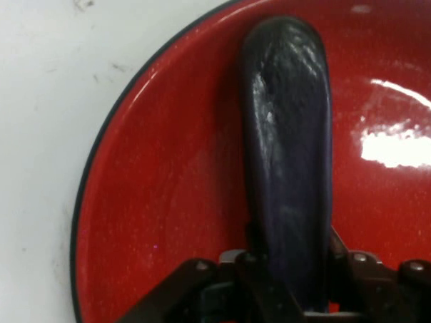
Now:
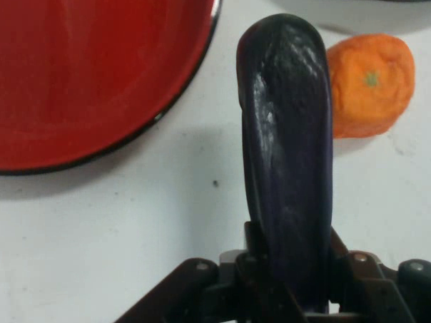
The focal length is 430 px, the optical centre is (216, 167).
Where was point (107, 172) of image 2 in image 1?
out of view
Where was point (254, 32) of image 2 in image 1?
moved
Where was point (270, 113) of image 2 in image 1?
moved
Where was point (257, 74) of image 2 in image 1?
moved
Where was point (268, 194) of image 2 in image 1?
moved
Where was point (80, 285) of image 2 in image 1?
out of view
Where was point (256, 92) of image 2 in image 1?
moved
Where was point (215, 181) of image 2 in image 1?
out of view
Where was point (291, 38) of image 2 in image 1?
moved
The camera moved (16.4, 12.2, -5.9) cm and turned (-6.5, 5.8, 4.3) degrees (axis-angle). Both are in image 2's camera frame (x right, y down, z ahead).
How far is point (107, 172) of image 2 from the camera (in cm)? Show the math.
Same point in image 1: out of view, so can't triangulate
Estimated depth ~ 28.5 cm
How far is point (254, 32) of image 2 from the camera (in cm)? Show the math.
Same point in image 1: it moved, so can't triangulate
Estimated depth ~ 14.5 cm
